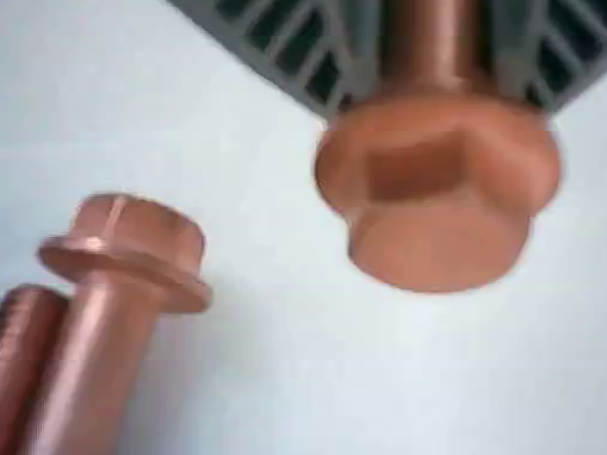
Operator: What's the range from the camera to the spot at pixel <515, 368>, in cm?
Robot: 18.6 centimeters.
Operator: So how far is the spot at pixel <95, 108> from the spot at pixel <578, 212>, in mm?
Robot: 144 millimeters.
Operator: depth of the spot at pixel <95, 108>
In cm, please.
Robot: 15.1 centimeters.
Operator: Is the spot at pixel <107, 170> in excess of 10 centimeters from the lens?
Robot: Yes.
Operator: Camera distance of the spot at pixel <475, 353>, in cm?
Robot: 18.4 centimeters.
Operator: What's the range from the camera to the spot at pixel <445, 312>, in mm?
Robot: 177 millimeters.
